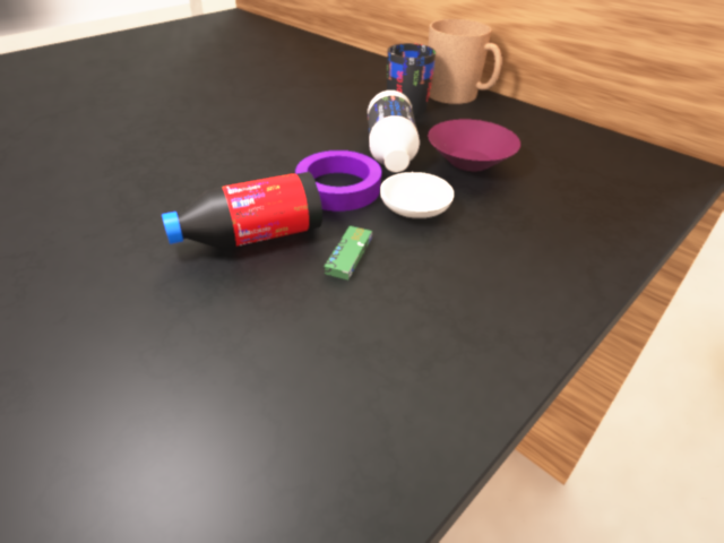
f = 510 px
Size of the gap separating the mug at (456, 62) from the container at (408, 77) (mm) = 19
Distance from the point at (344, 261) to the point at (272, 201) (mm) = 94
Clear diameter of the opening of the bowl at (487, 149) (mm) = 118
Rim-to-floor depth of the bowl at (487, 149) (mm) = 31
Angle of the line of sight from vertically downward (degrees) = 50
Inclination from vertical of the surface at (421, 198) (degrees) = 90
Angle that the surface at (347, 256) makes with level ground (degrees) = 0
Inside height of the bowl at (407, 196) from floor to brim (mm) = 17
